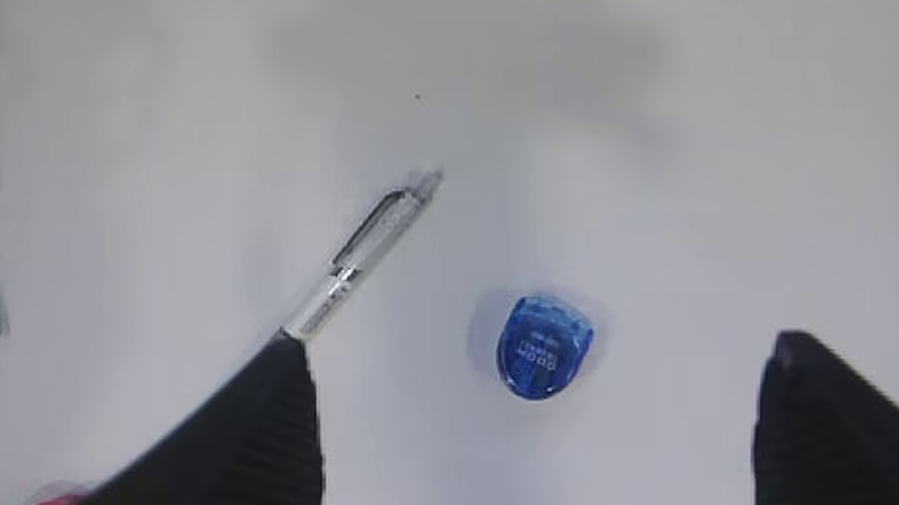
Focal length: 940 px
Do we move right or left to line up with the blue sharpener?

right

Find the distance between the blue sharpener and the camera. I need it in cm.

40.0 centimetres

